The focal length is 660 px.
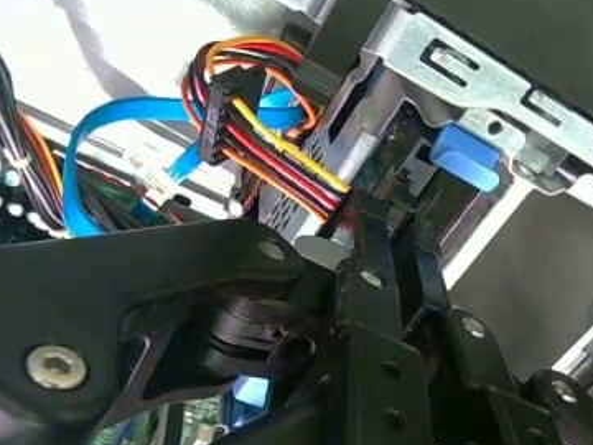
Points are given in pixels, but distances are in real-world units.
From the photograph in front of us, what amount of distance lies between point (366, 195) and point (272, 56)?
0.155 ft

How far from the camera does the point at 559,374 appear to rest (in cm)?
12.6

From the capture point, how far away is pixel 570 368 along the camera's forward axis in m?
0.178

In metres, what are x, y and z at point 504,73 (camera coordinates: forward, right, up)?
(0.133, 0.043, 0.030)

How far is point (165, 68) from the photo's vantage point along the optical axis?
1.007ft

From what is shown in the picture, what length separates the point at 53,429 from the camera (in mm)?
69

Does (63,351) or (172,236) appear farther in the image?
(172,236)

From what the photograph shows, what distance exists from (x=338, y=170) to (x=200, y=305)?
0.078 meters

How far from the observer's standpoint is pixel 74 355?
0.077 m

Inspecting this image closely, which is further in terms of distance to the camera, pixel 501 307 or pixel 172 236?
pixel 501 307

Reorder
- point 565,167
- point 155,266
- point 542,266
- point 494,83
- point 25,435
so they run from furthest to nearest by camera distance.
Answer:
point 542,266
point 565,167
point 494,83
point 155,266
point 25,435

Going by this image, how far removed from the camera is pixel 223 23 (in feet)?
0.975

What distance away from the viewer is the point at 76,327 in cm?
8.1

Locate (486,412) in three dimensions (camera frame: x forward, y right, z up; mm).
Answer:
(98, 30, -30)

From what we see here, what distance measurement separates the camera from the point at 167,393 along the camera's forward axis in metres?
0.108

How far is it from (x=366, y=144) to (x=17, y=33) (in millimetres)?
201

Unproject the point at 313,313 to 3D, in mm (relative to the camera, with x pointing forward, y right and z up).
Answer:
(117, 3, -17)

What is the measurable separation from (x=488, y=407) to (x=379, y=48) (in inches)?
2.88

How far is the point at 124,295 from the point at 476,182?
0.095 meters

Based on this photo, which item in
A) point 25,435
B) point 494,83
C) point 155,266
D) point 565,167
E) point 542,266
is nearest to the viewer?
point 25,435

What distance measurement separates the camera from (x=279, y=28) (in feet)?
0.974

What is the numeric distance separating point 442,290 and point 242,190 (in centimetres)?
13.1

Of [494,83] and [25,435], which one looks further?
[494,83]
